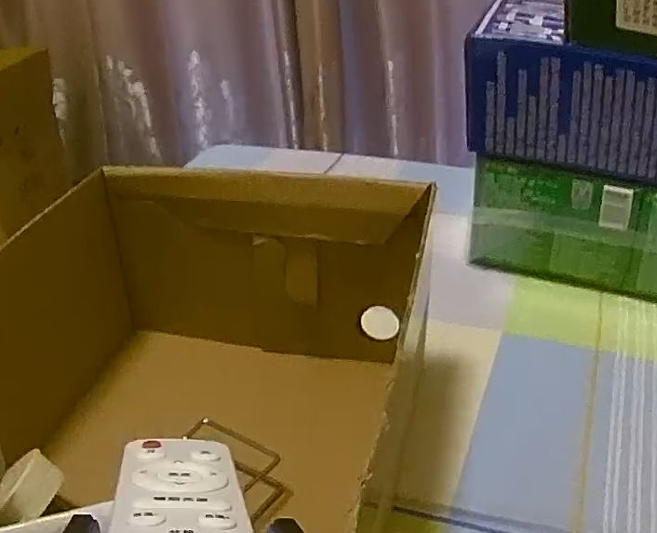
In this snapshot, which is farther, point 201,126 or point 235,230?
point 201,126

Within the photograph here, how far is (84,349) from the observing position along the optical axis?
424 millimetres

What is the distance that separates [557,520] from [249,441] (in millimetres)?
182

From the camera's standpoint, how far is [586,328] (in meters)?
0.490

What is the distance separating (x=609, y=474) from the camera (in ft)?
1.210

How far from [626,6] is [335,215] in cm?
25.3

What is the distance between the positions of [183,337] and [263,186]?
0.139m

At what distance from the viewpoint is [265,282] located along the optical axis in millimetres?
441

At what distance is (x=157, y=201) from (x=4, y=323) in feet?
0.427

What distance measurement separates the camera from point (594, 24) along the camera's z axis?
437 mm

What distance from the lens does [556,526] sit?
13.33 inches

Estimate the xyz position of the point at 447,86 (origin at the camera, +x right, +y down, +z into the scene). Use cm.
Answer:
(27.7, -40.7, 153.1)

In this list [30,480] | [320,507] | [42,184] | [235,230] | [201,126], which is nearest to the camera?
[30,480]

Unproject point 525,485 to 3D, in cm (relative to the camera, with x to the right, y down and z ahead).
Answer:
(11.4, 11.7, 36.6)

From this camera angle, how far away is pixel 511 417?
412 mm

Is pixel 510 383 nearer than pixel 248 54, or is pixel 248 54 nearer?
pixel 510 383

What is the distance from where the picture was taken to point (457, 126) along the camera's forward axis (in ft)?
5.163

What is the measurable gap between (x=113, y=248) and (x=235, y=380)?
0.122 m

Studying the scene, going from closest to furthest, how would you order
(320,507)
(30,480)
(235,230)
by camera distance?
(30,480) → (320,507) → (235,230)

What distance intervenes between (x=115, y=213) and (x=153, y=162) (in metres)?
1.463

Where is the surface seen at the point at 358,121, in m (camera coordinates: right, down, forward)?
(0.077, -0.336, 1.598)

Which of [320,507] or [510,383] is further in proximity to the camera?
[510,383]

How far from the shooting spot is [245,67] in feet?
5.340
